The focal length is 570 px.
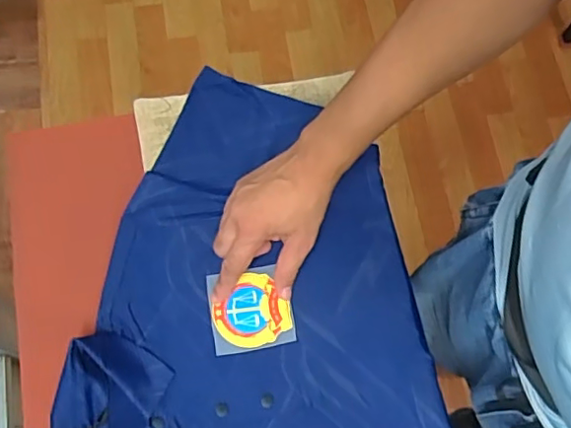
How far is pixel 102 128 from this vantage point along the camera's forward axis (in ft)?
2.150

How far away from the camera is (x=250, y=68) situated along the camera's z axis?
166.0cm

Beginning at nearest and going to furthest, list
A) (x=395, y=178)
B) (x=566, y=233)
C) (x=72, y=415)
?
1. (x=566, y=233)
2. (x=72, y=415)
3. (x=395, y=178)

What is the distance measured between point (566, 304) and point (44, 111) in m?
1.554

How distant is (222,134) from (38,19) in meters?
1.268

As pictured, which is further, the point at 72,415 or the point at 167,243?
the point at 167,243

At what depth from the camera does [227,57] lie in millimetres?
1630

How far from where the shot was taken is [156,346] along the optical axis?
56.7cm

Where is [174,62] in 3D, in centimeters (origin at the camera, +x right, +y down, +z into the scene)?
(-31.5, -42.6, 163.1)

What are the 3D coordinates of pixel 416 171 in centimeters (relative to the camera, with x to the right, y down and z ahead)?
(34.3, -11.2, 150.6)

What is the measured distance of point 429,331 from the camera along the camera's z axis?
0.801m

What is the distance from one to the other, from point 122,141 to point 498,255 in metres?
0.418

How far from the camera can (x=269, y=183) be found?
535 millimetres

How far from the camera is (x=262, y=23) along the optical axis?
169.0cm

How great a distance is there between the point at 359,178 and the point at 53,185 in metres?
0.338

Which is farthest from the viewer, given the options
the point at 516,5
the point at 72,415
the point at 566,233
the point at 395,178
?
the point at 395,178

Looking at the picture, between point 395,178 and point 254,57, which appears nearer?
point 395,178

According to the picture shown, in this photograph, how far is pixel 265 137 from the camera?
2.113ft

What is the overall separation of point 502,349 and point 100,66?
4.675 feet

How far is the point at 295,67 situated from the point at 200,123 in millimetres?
1088

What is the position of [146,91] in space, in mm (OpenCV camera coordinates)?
(-394, -347, 1635)

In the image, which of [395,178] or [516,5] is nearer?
[516,5]

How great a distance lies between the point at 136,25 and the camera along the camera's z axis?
5.346 feet
